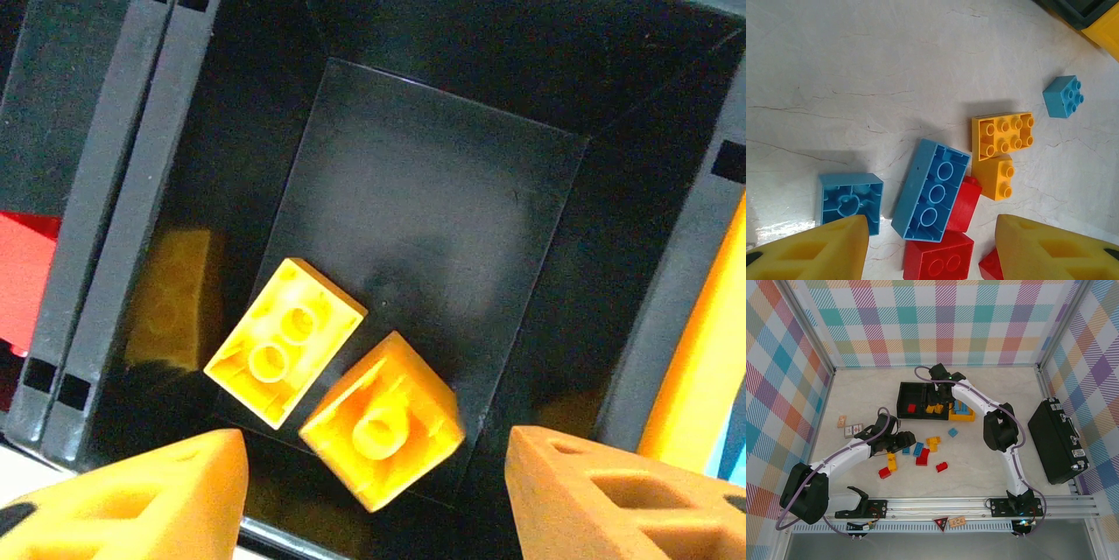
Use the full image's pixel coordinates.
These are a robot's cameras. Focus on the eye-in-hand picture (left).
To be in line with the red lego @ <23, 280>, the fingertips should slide 11.5 centimetres left.
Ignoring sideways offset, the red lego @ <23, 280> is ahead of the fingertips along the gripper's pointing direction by 6.5 centimetres.
